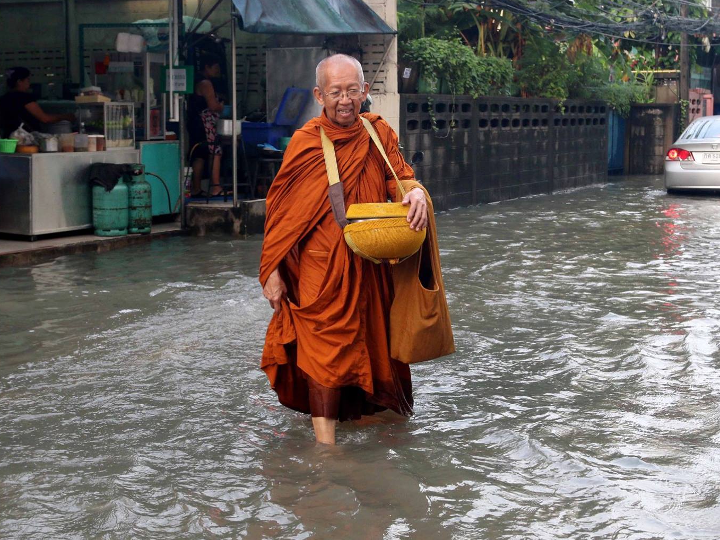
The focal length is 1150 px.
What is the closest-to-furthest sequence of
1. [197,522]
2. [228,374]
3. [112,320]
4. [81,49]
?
[197,522] → [228,374] → [112,320] → [81,49]

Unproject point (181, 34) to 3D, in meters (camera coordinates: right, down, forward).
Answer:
(-2.15, -2.84, 13.94)

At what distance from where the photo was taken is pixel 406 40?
62.1 feet

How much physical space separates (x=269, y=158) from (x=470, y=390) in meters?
7.58

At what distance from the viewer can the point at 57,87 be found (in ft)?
55.5

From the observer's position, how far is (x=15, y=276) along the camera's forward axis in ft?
33.5

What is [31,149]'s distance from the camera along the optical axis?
11635 mm

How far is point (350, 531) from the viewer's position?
4221mm

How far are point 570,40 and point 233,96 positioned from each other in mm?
12124

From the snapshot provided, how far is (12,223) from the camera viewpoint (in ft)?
38.4

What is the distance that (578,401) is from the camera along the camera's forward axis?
6076 mm

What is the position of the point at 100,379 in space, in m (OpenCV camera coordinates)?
(-1.47, 0.62, 6.53)

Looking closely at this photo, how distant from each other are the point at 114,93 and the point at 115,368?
7962mm

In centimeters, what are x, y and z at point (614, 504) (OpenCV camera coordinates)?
(100, 92, 449)

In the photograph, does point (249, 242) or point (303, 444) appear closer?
point (303, 444)

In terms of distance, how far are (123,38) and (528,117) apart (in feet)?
29.4

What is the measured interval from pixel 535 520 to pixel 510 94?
57.4 ft

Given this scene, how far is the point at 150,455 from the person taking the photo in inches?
202

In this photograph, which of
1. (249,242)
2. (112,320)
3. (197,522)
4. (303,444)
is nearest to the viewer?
(197,522)

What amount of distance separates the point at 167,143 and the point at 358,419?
8.46 metres

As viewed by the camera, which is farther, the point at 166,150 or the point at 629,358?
the point at 166,150

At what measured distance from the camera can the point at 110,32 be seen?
1674 centimetres
